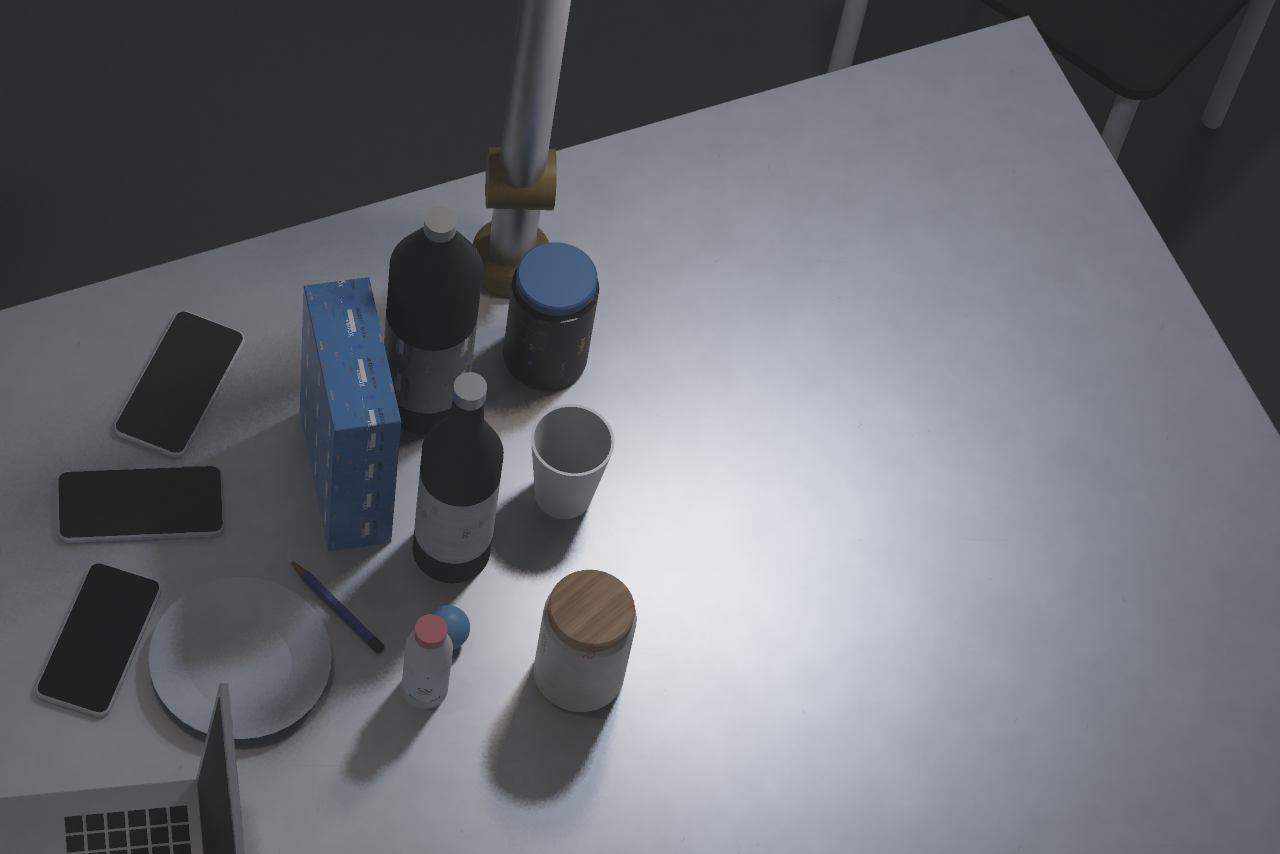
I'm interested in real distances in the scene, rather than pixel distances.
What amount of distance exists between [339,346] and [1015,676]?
2.407ft

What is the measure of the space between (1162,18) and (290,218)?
44.49 inches

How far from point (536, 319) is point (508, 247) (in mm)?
140

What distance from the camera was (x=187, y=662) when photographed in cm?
303.1

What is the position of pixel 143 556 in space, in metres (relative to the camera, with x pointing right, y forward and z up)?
(-0.478, 3.089, -0.125)

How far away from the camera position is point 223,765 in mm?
2785

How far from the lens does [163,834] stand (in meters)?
2.929

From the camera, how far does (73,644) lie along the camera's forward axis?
3.024 m

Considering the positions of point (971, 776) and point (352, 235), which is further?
point (352, 235)

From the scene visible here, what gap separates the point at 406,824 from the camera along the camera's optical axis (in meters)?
2.974

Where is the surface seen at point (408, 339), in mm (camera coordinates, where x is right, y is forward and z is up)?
(-220, 3055, 83)

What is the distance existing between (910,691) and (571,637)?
1.208 ft

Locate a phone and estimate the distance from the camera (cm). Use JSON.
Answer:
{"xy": [98, 640], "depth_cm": 302.9}

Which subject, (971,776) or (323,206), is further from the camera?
(323,206)

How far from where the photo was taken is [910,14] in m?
4.400

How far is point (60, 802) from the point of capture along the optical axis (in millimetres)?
2936

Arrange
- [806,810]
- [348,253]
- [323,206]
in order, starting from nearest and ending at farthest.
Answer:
[806,810], [348,253], [323,206]

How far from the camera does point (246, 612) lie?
120.56 inches

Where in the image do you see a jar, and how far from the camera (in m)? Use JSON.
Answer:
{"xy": [585, 640], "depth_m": 2.939}
